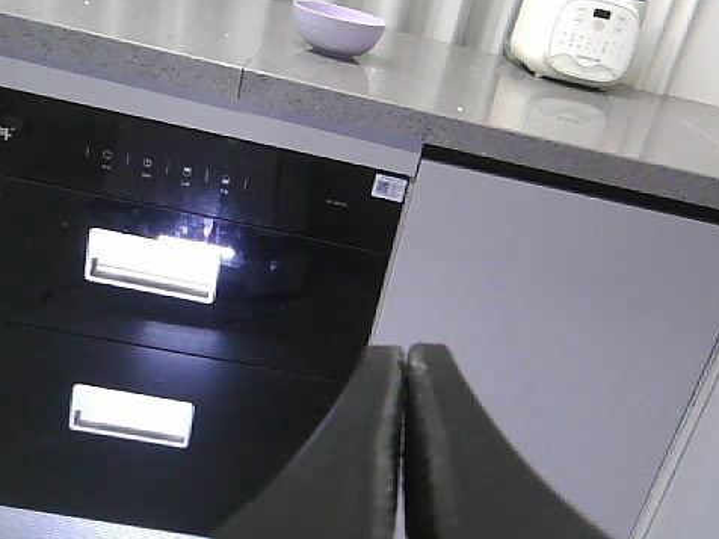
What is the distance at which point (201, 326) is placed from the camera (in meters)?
1.050

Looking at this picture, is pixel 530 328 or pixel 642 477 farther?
pixel 642 477

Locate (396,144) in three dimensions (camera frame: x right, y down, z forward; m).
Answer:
(0.046, -0.155, 0.922)

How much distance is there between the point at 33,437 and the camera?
1.140m

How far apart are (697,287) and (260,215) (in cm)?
59.1

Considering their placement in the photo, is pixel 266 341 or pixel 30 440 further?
pixel 30 440

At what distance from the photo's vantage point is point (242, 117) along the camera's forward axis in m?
0.911

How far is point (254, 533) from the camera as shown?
0.232 ft

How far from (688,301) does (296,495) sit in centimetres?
103.5

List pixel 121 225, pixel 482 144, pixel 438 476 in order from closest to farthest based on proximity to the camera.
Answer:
1. pixel 438 476
2. pixel 482 144
3. pixel 121 225

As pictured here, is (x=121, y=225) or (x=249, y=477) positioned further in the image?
(x=249, y=477)

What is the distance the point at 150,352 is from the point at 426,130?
494 millimetres

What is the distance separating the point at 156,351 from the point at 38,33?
1.440 feet

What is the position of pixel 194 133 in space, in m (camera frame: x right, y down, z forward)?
(-0.202, -0.167, 0.928)

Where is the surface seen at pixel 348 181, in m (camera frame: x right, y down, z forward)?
(-0.014, -0.111, 0.951)

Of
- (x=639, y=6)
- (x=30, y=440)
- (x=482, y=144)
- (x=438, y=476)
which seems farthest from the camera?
(x=639, y=6)

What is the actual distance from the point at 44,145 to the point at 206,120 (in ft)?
0.658

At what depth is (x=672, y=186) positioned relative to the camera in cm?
92.2

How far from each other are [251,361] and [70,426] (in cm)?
28.3

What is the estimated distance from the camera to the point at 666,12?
56.20 inches

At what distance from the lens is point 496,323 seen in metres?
1.033

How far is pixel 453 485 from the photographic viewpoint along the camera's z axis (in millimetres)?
79

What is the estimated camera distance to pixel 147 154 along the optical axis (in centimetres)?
94.3
